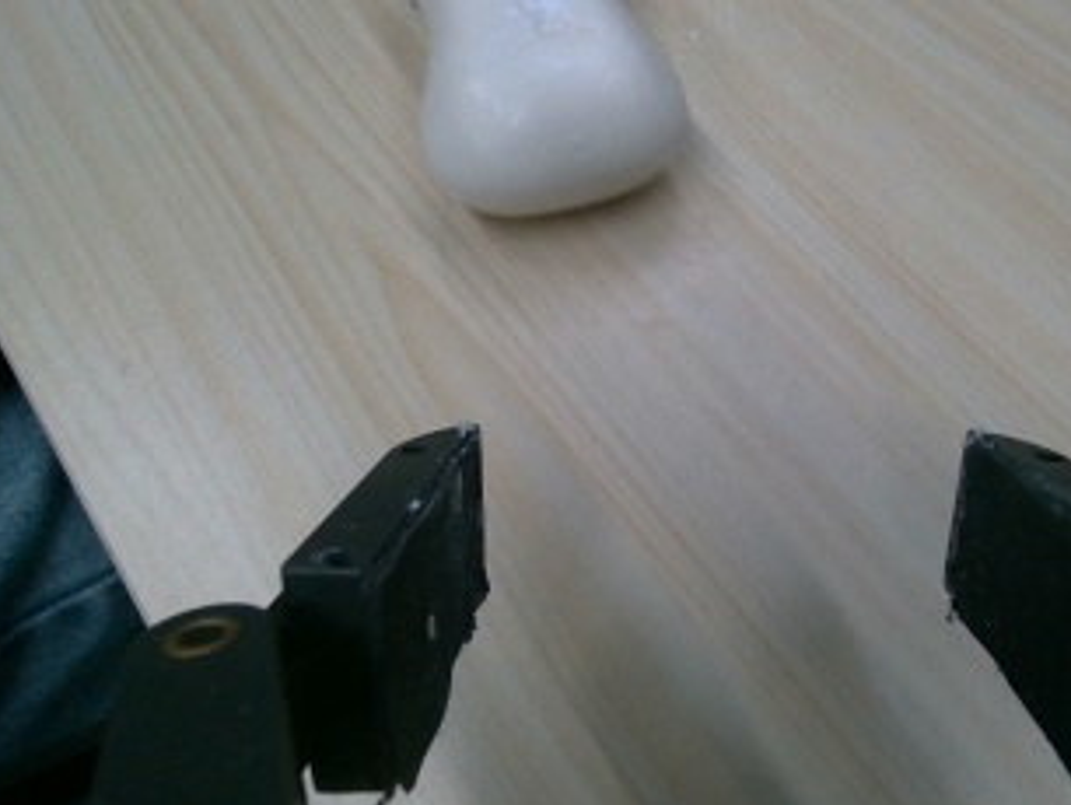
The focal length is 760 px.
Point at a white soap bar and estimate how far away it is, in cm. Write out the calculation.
Pixel: (554, 96)
Edge pixels: (425, 108), (684, 108)
Size in pixels = 684 − 425 = 259 px
Real size ≈ 4.8 cm
Depth = focal length × real size / size in pixels = 760 × 4.8 / 259 = 14.1 cm
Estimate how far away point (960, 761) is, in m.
0.12
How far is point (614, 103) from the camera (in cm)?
13.6
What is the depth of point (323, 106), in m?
0.17
